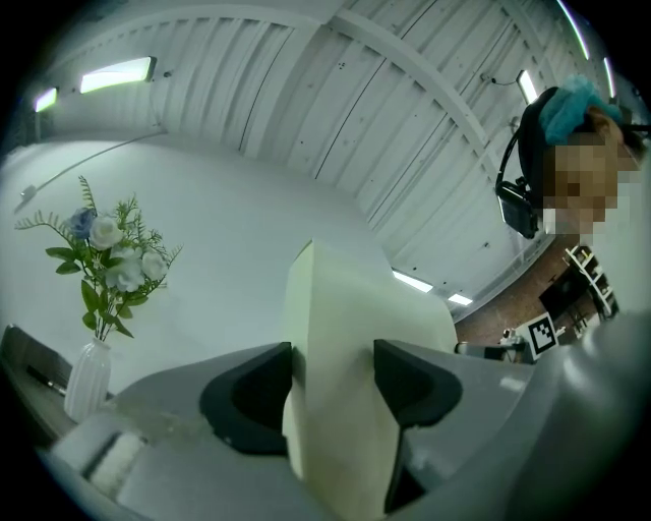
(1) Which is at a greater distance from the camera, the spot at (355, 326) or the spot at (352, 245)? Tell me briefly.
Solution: The spot at (352, 245).
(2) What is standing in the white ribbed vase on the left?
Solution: Flowers
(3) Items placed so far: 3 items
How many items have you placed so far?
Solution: 3 items
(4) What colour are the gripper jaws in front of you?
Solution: The gripper jaws are black.
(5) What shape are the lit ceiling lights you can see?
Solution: Long and rectangular
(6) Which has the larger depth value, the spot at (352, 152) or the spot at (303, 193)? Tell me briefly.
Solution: That's the spot at (352, 152).
